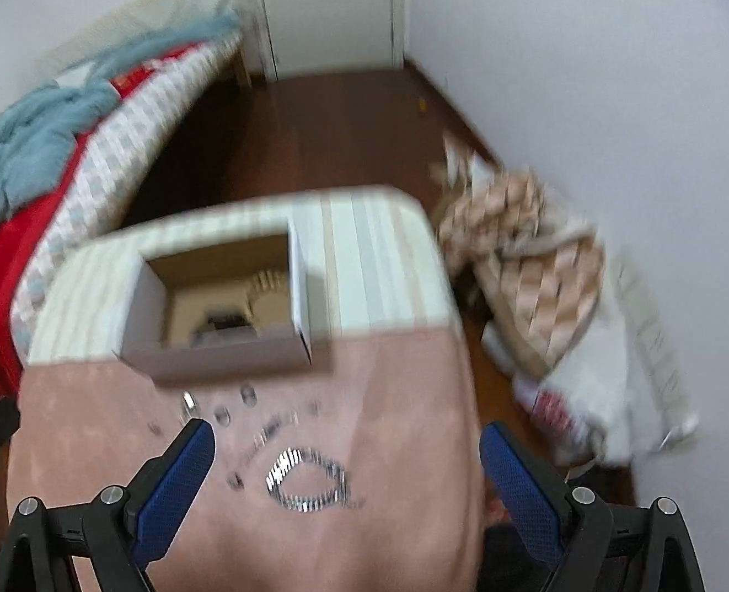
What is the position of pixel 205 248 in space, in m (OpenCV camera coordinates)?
(-0.166, -0.052, 0.329)

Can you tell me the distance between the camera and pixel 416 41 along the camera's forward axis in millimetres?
1672

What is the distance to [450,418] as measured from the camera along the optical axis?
28.8cm

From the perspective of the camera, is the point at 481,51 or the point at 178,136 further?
the point at 178,136

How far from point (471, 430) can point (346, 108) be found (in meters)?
1.67

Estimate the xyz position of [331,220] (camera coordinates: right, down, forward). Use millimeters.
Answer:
(-41, -96, 425)

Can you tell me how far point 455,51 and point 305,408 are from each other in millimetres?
1610

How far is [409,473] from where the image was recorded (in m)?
0.26

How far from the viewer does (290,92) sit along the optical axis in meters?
1.72

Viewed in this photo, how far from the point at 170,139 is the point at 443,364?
1.88 meters

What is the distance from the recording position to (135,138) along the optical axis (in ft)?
2.11

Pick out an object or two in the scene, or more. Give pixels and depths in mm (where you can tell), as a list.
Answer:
- bar-shaped chain (272,428)
- white door (327,9)
- thick silver chain bracelet (308,480)
- wooden bead bracelet (269,284)
- black band (225,320)
- open cardboard box (217,359): 284 mm

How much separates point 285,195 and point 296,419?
100.4 centimetres

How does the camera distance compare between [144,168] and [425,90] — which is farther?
[425,90]

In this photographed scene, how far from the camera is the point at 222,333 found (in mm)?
329

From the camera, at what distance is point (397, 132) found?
1394 millimetres

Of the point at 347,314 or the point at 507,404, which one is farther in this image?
the point at 507,404

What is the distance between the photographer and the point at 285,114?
1.54 meters
